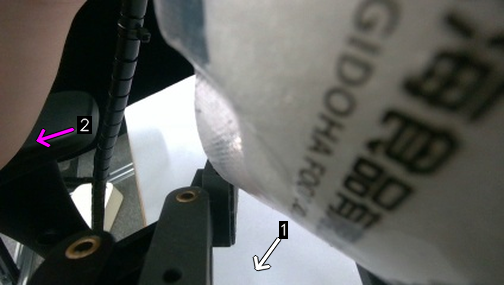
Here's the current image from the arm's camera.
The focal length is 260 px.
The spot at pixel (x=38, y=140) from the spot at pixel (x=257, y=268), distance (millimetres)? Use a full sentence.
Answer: Going straight from the spot at pixel (x=38, y=140) to the spot at pixel (x=257, y=268) covers 203 mm.
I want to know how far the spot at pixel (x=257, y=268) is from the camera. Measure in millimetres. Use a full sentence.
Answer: From the viewpoint of this photo, the spot at pixel (x=257, y=268) is 196 mm away.
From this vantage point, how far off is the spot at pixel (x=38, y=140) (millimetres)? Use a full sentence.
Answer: Relative to the camera, the spot at pixel (x=38, y=140) sits at a depth of 208 mm.
